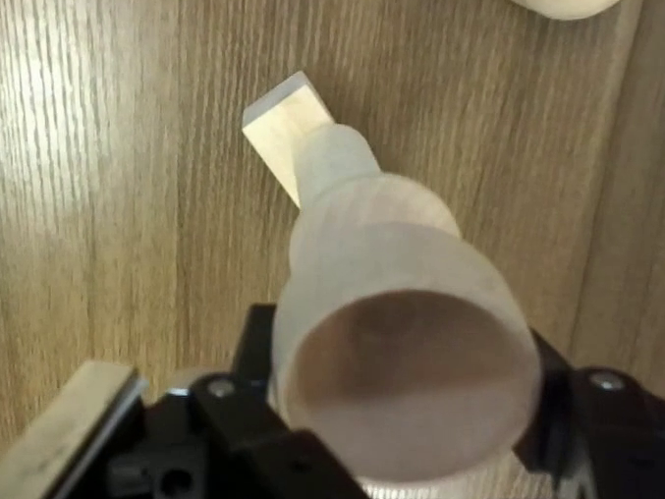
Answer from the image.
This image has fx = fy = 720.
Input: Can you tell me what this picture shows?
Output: A black gripper is around a pale, hollow-ended object above a brown wood-grain surface, with a light-coloured rectangular piece at the object's far end.
Input: How far does the camera sit from the large rectangular brown wood-grain worktop at <53, 204>? Answer in centimeters.
Output: 31
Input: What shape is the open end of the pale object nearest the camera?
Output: It is round.
Input: From where this photo was taken, how far away is the surface at <515, 148>? Answer in centimeters.
Output: 32
Input: Looking at this photo, what's the depth of the surface at <525, 100>? Answer in centimeters.
Output: 31
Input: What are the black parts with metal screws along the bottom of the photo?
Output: They are parts of a gripper.
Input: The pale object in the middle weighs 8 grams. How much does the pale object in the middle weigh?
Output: It weighs 8 grams.
